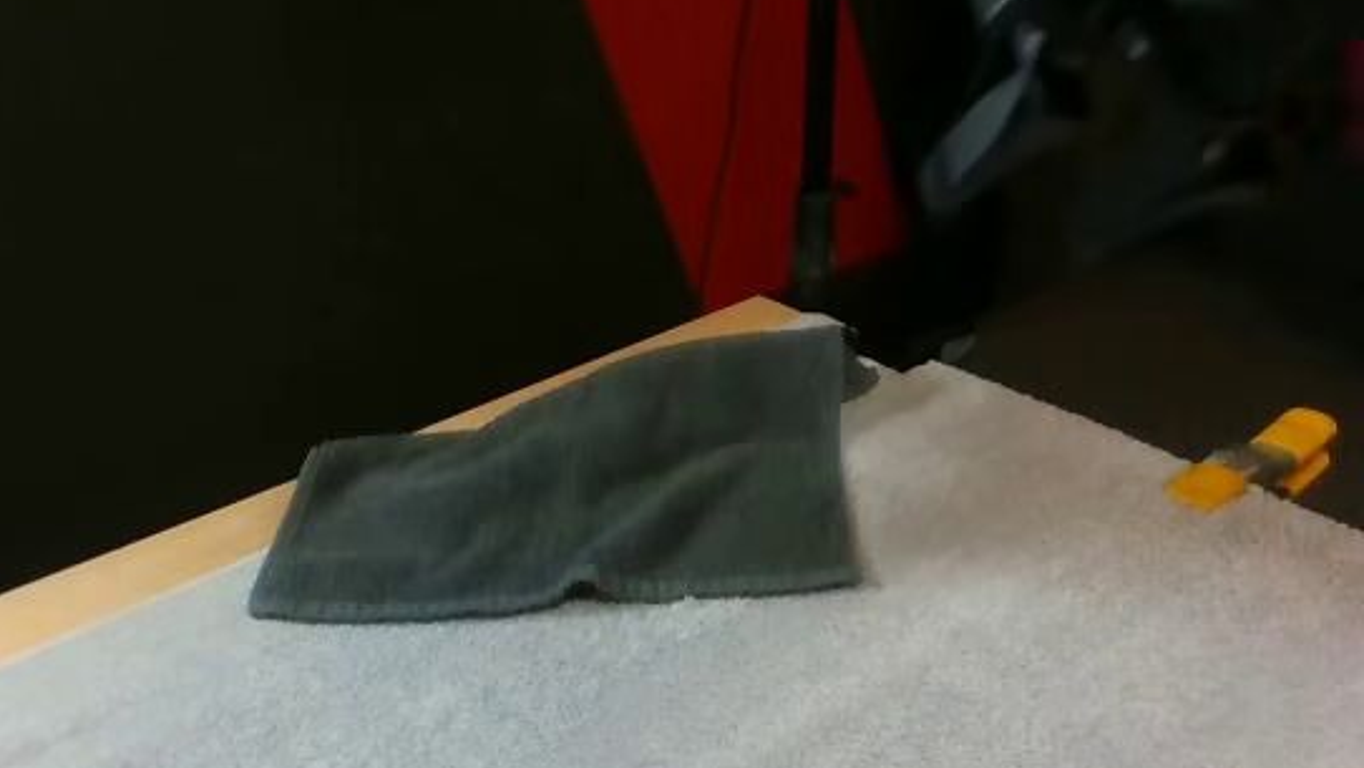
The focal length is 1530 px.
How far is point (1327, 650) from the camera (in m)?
0.623
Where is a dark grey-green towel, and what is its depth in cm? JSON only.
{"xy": [678, 474], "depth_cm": 75.9}
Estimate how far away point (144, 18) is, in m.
0.934
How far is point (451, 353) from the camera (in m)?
1.183
